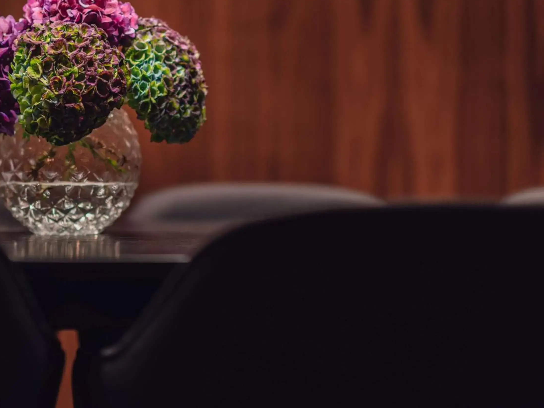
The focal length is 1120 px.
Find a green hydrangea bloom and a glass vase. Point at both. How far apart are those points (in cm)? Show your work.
Green hydrangea bloom: pixel (165, 81), depth ≈ 135.9 cm
Glass vase: pixel (69, 178), depth ≈ 135.8 cm
Difference in the image plane ≈ 16.6 cm
Depth difference = 135.9 - 135.8 = 0.1 cm
Distance = √(difference in the image plane² + depth difference²) = √(16.6² + 0.1²) = 16.6 cm
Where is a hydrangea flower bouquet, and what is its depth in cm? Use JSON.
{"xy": [64, 99], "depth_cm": 127.0}
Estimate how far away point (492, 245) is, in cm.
91.2
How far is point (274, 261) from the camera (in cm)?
92.7
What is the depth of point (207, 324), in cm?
95.4
